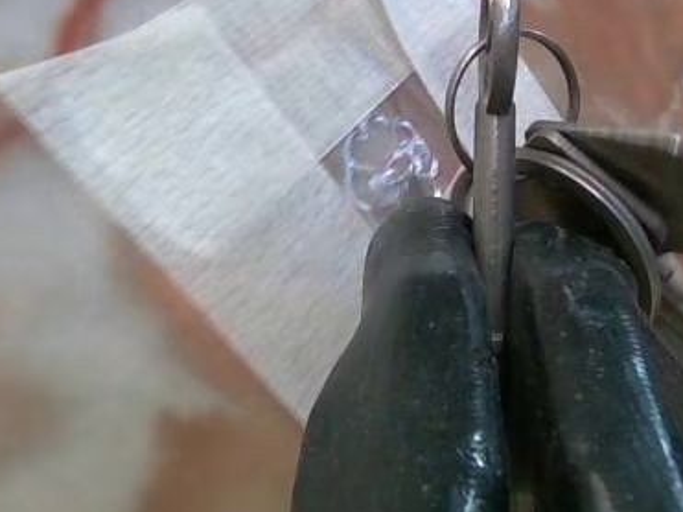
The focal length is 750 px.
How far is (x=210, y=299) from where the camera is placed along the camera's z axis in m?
0.116

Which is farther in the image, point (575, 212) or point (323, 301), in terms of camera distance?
point (323, 301)

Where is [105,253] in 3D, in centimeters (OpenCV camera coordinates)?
(-3.2, -0.1, 10.8)

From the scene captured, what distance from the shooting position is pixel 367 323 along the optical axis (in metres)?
0.071

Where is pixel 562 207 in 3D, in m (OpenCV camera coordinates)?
(0.032, -0.007, 0.105)

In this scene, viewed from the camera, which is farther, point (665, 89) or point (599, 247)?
point (665, 89)

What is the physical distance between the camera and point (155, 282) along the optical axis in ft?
0.366

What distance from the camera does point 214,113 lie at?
120 mm

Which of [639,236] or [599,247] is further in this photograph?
[639,236]

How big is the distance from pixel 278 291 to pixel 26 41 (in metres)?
0.051

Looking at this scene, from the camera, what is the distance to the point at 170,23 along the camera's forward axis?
11.7 centimetres

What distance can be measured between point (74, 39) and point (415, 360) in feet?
0.248

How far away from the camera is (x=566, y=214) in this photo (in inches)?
4.13

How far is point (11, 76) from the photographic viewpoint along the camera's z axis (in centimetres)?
10.4

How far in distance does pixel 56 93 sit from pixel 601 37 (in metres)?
0.139

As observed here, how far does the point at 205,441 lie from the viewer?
113 mm

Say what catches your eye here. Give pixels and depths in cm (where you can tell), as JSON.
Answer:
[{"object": "clear hook", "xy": [385, 150]}, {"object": "keys", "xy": [575, 188], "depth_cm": 10.2}]

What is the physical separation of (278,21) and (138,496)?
0.255ft
